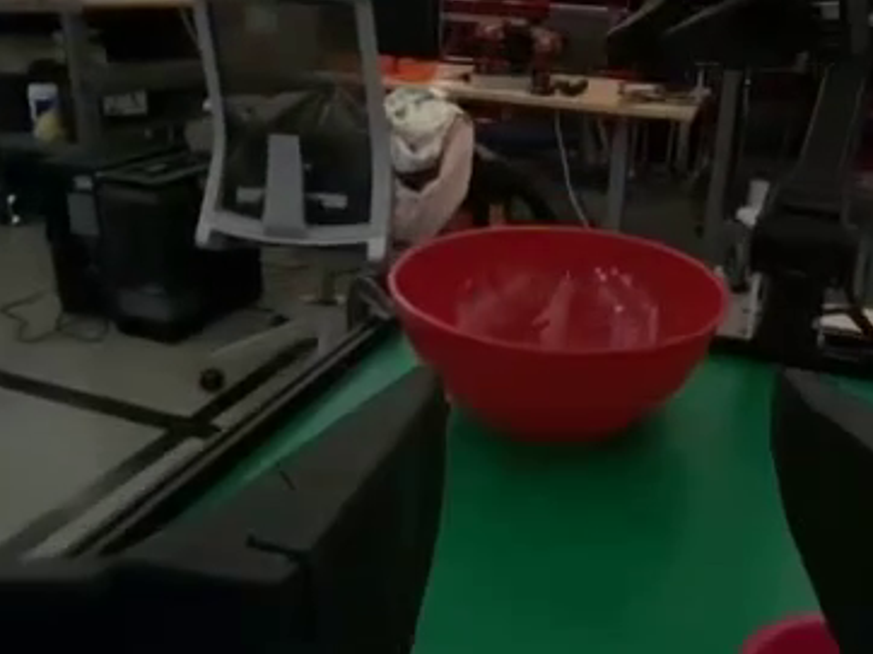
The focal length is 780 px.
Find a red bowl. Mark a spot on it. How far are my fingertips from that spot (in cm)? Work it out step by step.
Where the fingertips would meet: pixel (627, 412), depth ≈ 11.0 cm
Red bowl: pixel (558, 314), depth ≈ 68.5 cm
Ahead = object depth - fingertip depth = 68.5 - 11.0 = 57.5 cm
Right of the fingertips ≈ -0.7 cm
Down from the fingertips ≈ 1.6 cm
Straight-line distance = √(ahead² + right² + down²) = √(57.5² + (-0.7)² + 1.6²) = 57.5 cm
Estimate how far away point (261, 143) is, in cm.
203.4
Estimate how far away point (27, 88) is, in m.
3.430
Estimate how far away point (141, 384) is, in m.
2.258
